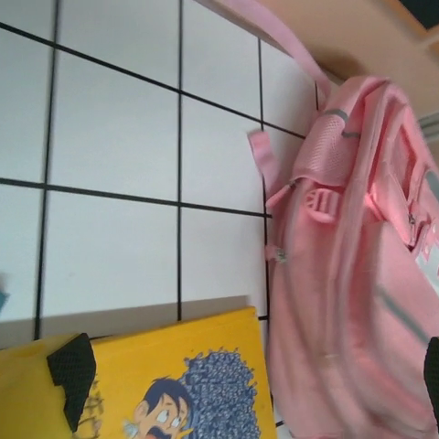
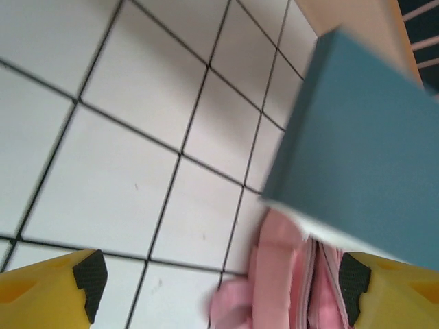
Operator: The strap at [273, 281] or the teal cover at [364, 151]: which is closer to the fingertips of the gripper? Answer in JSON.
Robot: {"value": "teal cover"}
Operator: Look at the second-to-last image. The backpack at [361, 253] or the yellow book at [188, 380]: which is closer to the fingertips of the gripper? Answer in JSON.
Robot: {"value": "yellow book"}
